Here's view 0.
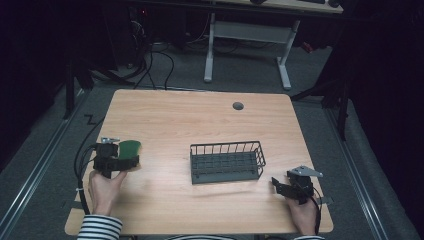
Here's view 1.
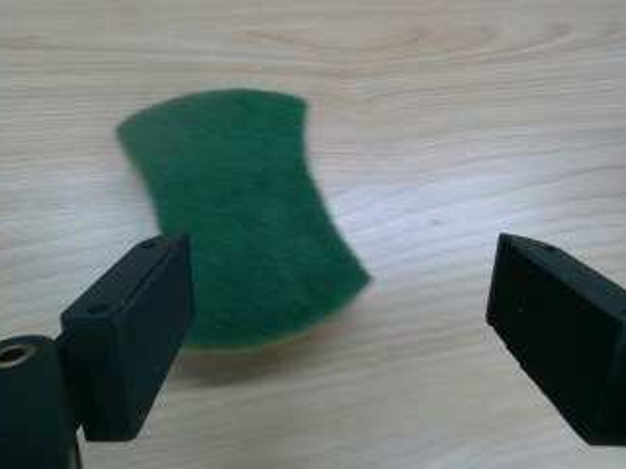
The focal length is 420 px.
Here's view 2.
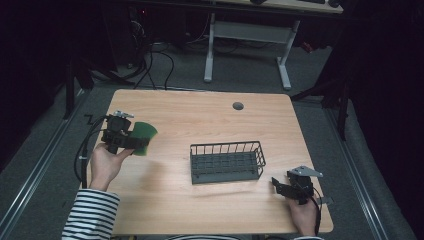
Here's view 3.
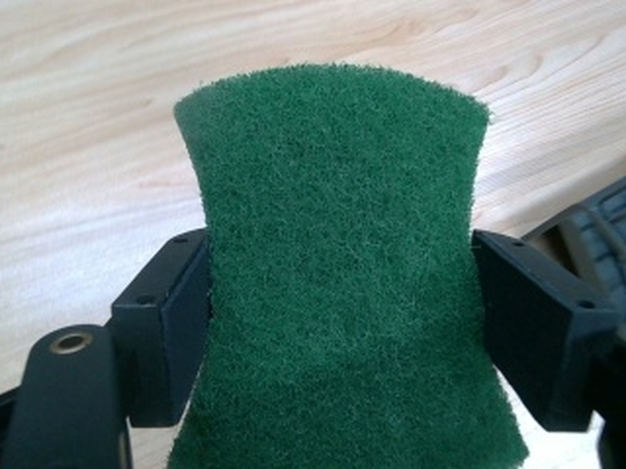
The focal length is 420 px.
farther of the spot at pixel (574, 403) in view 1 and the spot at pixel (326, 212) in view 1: spot at pixel (326, 212) in view 1
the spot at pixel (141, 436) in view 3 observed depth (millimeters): 204
